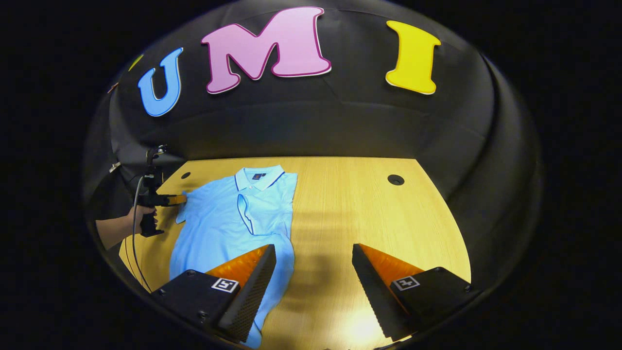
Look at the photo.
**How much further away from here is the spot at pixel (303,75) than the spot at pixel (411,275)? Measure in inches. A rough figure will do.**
approximately 10 in

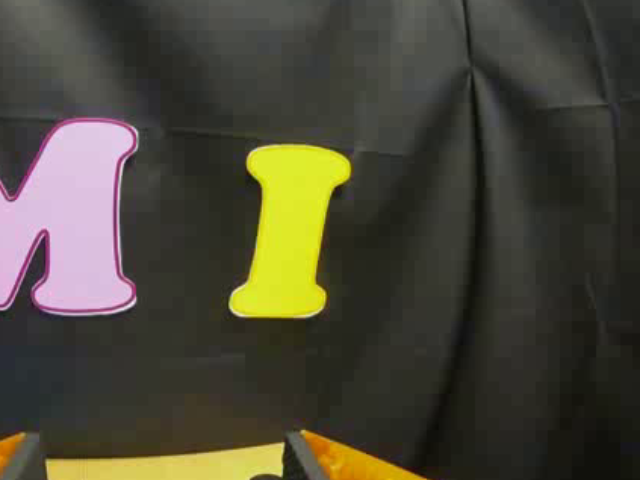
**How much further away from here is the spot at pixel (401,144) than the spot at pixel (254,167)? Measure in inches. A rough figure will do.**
approximately 4 in

